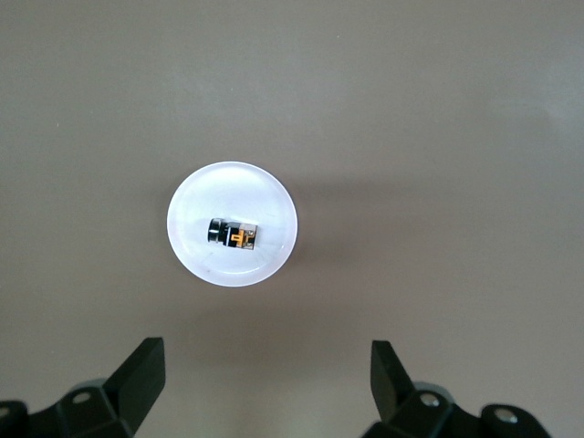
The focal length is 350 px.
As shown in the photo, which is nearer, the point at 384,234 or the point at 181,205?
the point at 181,205

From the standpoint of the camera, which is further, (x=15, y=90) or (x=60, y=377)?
(x=60, y=377)

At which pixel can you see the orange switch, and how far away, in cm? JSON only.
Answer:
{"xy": [234, 234], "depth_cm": 49.2}

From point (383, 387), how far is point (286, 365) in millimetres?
493

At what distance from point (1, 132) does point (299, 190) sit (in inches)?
16.35

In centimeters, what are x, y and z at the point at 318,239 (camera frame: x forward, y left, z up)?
(54.0, -3.6, -2.9)

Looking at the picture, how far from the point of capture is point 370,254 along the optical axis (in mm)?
550

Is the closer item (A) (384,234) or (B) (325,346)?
(A) (384,234)

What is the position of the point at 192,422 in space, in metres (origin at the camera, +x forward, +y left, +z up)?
(0.599, 0.173, -0.345)

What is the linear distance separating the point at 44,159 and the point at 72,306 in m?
0.223

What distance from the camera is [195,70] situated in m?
0.474

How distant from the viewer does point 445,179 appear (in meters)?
0.531

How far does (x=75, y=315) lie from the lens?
1.780 feet

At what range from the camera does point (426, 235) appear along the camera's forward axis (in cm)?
55.0

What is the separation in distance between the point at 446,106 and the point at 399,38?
0.116 m

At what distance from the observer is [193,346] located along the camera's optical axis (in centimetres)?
56.8

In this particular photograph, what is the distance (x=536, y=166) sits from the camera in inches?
21.12

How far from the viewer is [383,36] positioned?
1.573ft
